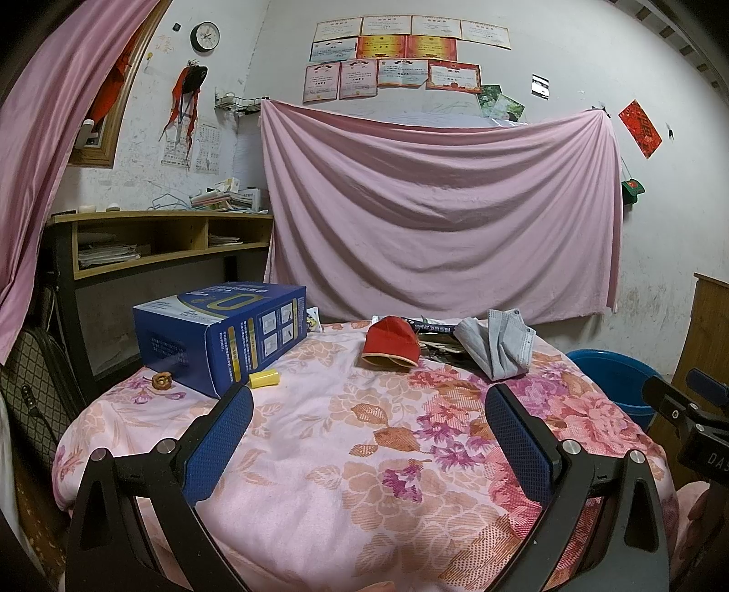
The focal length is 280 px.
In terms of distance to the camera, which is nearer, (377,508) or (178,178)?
(377,508)

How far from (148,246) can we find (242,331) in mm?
865

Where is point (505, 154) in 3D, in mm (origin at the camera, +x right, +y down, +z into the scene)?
(654, -715, 1046)

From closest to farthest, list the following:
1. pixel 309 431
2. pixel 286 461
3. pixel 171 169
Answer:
pixel 286 461 < pixel 309 431 < pixel 171 169

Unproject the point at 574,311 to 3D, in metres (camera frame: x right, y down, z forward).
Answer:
(1.043, 0.023, 1.115)

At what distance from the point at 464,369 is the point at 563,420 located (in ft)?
0.440

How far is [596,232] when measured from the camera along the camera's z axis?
3.280 ft

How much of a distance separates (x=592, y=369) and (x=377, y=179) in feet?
3.692

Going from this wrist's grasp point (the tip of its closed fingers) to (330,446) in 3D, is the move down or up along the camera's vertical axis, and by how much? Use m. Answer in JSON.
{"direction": "down", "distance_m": 0.066}

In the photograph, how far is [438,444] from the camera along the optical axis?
19.0 cm

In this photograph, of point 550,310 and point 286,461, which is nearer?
point 286,461

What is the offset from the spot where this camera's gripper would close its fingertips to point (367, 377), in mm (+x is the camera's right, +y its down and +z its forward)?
(2, 40, 159)

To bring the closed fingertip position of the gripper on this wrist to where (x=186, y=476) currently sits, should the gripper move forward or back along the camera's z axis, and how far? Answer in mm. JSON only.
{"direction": "back", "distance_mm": 78}

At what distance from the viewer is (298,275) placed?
4.234 feet

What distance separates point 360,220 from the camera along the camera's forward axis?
1.241m

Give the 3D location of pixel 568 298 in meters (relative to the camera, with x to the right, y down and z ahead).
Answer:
(0.992, -0.045, 1.112)

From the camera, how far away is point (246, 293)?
0.323 metres

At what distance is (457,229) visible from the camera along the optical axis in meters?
1.194

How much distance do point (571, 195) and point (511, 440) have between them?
4.789 feet

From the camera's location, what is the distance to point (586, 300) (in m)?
1.085

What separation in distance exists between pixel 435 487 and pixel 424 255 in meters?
1.166

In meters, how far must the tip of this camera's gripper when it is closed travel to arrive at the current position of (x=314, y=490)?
0.080

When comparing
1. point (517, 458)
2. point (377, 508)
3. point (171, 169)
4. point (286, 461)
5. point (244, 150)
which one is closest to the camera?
point (517, 458)

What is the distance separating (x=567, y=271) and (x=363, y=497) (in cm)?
138.7

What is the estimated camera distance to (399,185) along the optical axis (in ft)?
3.892

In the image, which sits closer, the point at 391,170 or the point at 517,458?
the point at 517,458

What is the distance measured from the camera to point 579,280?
107.8 centimetres
